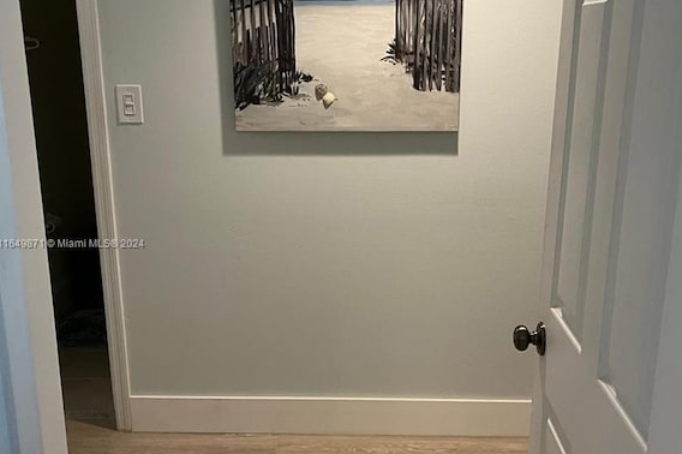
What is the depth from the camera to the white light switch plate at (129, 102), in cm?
262.3
